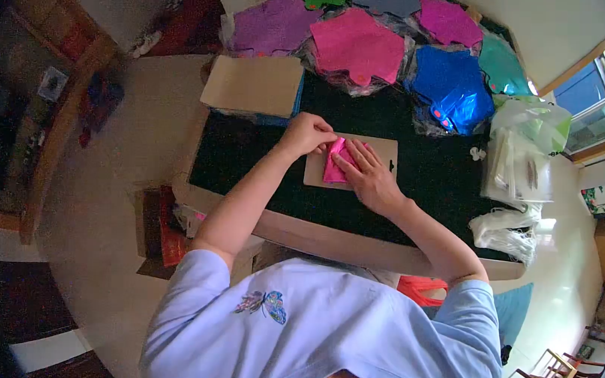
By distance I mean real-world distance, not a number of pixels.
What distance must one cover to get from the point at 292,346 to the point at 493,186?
0.485 meters

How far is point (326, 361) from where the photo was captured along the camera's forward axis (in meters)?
0.170

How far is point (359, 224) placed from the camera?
40.7cm

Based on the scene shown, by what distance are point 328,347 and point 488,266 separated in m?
0.461

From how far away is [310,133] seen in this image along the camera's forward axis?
39.5cm

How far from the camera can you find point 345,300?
0.914ft

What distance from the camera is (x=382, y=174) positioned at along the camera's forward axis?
1.315ft

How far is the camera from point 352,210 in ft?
1.368

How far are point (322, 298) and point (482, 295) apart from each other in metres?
0.252

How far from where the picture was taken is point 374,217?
403mm

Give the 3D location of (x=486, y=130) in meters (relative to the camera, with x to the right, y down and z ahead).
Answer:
(0.445, -0.135, 0.413)

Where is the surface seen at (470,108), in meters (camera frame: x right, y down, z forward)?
(0.395, -0.184, 0.411)

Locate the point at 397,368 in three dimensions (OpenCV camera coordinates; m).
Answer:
(0.088, 0.181, 0.162)

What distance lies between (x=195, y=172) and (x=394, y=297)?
0.432 metres

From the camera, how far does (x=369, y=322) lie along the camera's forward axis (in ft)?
0.765

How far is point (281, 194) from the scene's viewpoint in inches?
17.68
